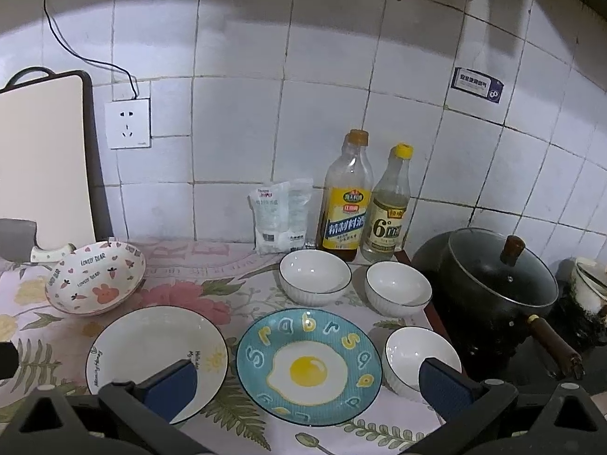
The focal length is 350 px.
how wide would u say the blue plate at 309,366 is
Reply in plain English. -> Width-wise, the blue plate at 309,366 comes in at 0.196 m.
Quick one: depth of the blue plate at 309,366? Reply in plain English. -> In camera coordinates, the blue plate at 309,366 has a depth of 0.482 m.
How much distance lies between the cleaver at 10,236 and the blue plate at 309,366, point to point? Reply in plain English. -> In the real scene, the cleaver at 10,236 and the blue plate at 309,366 are separated by 0.644 m, point to point.
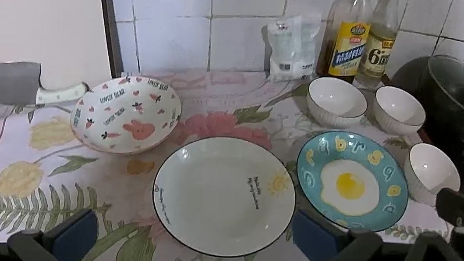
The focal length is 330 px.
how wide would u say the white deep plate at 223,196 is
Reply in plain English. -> Width-wise, the white deep plate at 223,196 comes in at 0.205 m.
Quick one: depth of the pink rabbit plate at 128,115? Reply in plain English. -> In camera coordinates, the pink rabbit plate at 128,115 has a depth of 0.598 m.
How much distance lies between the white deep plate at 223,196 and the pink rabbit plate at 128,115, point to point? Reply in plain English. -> In the real scene, the white deep plate at 223,196 and the pink rabbit plate at 128,115 are separated by 0.239 m, point to point.
